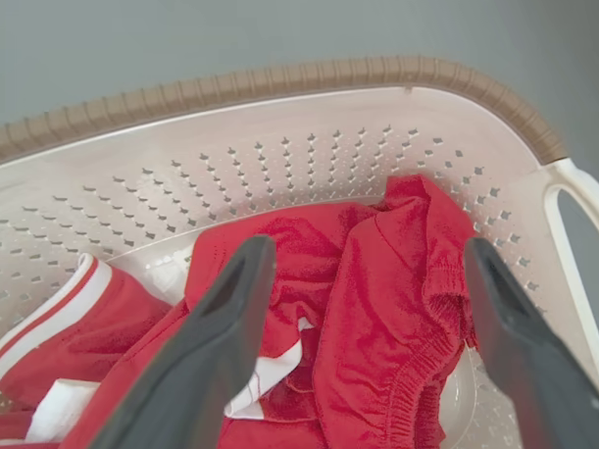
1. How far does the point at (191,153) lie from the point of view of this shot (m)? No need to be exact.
That's 0.21 m.
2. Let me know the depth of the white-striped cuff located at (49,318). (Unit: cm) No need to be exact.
About 26 cm.
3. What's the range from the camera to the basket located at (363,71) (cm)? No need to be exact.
Roughly 18 cm from the viewpoint.
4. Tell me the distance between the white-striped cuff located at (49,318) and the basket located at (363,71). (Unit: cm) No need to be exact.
About 20 cm, straight-line.
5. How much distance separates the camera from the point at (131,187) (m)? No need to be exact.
Its depth is about 0.22 m.
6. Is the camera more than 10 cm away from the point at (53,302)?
yes
